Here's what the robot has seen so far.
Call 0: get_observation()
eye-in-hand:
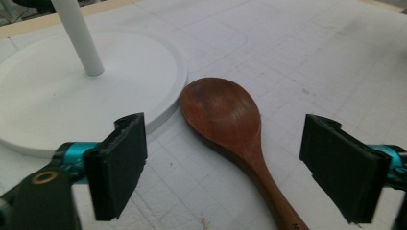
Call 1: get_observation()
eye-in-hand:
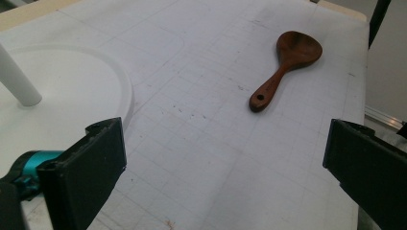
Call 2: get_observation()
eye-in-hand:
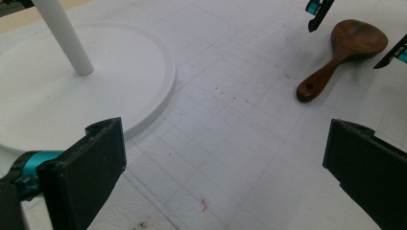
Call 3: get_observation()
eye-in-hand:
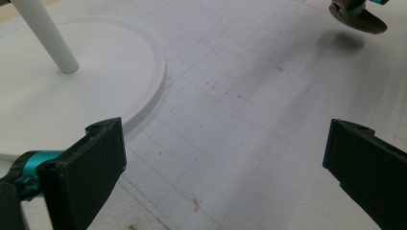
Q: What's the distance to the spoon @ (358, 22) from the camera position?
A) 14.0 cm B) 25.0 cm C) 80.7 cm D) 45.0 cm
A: B
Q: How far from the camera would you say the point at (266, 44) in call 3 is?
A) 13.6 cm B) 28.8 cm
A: B
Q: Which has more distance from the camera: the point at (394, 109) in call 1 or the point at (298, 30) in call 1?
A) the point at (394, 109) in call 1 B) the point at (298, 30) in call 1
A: A
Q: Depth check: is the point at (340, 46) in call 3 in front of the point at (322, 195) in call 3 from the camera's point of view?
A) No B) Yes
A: A
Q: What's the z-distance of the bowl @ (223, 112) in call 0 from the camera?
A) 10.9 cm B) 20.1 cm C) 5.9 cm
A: B
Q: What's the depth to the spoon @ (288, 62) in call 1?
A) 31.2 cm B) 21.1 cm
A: A
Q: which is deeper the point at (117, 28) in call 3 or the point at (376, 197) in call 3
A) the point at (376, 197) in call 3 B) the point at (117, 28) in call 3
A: B
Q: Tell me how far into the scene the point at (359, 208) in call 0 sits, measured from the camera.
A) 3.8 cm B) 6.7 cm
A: B
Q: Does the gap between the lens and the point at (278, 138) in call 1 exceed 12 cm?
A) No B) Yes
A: B
